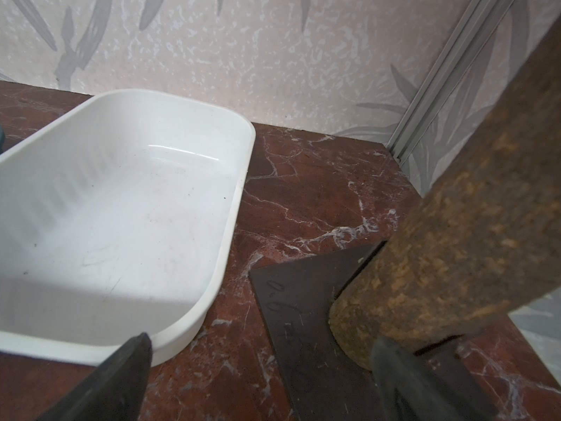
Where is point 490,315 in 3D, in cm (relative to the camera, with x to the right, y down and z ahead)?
(8.7, 4.1, 10.7)

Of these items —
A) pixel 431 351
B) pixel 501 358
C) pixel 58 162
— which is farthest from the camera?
pixel 501 358

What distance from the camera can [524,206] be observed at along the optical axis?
0.08 m

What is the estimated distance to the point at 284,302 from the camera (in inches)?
7.66

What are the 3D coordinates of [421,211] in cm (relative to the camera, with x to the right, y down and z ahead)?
(6.5, 0.1, 11.7)

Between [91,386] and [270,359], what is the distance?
0.13 m

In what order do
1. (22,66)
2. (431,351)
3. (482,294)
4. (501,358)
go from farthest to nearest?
1. (22,66)
2. (501,358)
3. (431,351)
4. (482,294)

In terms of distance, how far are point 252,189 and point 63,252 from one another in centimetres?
18.5

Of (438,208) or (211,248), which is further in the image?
(211,248)

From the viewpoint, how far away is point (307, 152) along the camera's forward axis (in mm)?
378

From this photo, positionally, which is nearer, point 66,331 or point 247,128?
point 66,331

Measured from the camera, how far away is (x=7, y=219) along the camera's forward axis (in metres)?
0.14

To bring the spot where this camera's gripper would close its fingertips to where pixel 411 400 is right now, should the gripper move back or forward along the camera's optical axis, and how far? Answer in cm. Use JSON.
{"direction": "back", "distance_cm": 1.8}

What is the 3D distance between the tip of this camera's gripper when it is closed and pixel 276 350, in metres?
0.09

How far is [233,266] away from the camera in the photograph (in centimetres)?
20.7

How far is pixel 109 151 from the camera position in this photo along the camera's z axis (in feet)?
0.77

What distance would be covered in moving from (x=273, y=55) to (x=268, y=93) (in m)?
0.06

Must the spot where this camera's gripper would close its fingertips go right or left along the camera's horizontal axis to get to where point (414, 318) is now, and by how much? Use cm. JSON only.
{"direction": "right", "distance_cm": 7.5}

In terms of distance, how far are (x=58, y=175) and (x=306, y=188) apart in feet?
0.83

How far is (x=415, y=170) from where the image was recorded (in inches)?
18.82

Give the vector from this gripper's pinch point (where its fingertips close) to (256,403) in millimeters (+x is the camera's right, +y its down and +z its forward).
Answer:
(-8, 62, 53)

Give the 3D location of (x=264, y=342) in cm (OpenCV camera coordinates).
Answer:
(-1.3, 9.0, 17.3)

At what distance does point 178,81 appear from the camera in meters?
0.38

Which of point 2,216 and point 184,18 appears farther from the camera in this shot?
point 184,18

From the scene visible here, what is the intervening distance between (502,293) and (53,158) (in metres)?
0.29

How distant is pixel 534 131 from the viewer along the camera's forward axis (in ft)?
0.26

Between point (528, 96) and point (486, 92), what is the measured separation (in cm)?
39.0
